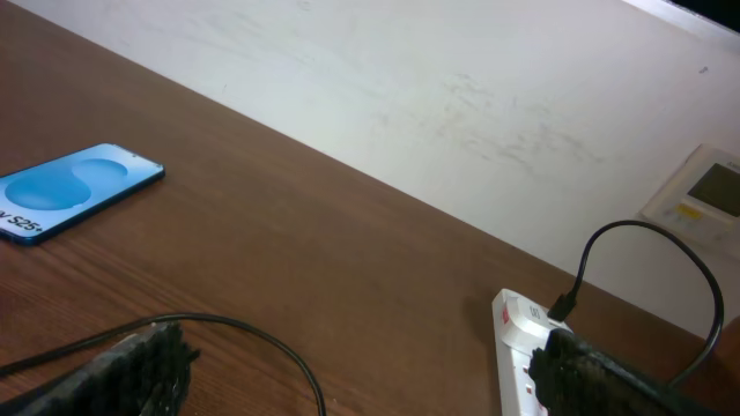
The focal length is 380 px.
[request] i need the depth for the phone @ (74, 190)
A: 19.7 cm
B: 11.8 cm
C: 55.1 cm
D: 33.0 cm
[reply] D
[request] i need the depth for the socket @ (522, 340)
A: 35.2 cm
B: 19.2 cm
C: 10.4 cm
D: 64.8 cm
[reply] A
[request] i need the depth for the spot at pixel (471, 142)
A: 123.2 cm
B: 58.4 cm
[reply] B
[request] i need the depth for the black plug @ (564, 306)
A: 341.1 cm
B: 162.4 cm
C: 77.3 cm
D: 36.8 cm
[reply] D
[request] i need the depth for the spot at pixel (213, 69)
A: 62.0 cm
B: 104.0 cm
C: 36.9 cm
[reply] A
